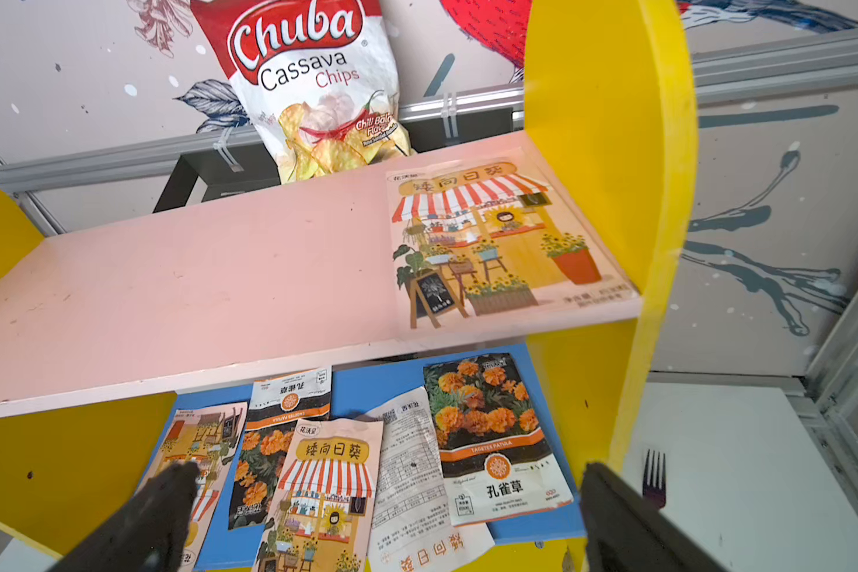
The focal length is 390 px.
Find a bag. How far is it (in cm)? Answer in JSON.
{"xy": [296, 34], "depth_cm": 36.9}
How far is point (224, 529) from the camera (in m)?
0.411
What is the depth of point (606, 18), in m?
0.179
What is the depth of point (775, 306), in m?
0.530
